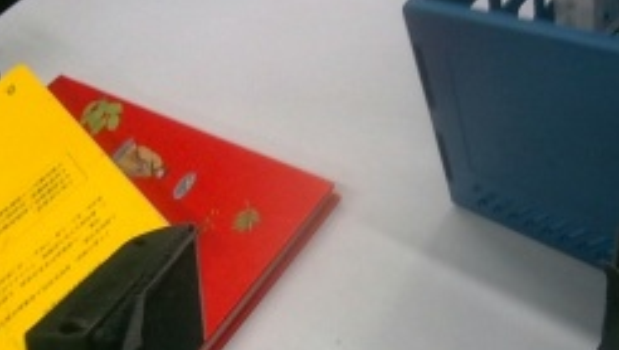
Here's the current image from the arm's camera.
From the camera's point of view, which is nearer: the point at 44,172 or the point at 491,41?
The nearer one is the point at 491,41.
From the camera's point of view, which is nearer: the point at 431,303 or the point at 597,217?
The nearer one is the point at 597,217.
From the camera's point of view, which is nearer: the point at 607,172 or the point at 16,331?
The nearer one is the point at 607,172.
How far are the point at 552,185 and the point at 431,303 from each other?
Straight line: 59 millimetres.
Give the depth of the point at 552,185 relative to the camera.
The point at 552,185 sits about 157 millimetres away.
